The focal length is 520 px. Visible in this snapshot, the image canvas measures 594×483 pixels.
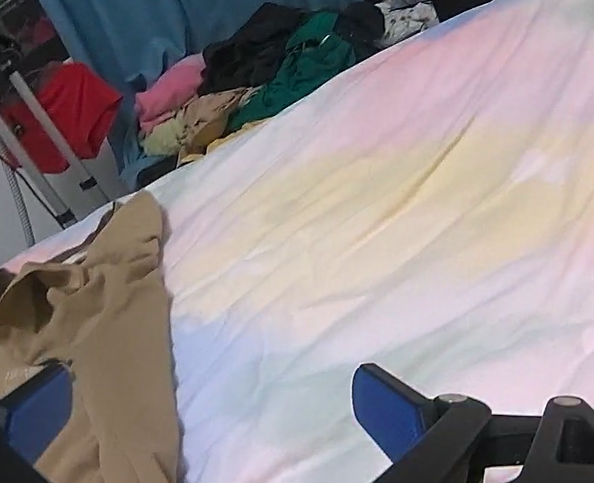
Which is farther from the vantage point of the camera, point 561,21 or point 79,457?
point 561,21

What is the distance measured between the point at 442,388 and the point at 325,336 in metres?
0.106

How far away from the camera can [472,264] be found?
0.358 metres

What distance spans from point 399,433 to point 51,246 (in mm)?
740

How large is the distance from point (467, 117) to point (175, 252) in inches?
13.64

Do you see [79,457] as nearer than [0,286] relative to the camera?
Yes

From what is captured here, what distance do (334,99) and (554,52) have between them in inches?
11.66

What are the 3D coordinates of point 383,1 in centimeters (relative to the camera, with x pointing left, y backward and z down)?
(-30.9, -159.6, -78.9)

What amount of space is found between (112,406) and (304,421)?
0.484 feet

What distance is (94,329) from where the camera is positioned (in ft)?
1.476

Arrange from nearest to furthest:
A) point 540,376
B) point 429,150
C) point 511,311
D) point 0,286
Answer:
1. point 540,376
2. point 511,311
3. point 429,150
4. point 0,286

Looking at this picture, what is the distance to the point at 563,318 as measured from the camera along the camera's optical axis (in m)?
0.285

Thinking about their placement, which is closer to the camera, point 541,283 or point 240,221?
point 541,283

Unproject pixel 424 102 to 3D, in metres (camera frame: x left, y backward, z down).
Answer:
(-0.151, -0.582, -0.160)

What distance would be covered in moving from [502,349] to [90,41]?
1.573 m

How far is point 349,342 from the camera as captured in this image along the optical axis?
0.352 m

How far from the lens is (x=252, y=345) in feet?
1.289

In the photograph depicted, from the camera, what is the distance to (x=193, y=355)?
0.408 meters

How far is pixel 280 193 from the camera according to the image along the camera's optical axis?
56.5cm

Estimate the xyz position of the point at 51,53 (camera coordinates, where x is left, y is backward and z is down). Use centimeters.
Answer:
(84.1, -160.7, -67.5)

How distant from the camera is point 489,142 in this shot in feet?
1.533

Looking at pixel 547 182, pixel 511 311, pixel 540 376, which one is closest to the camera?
pixel 540 376

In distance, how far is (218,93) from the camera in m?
1.368
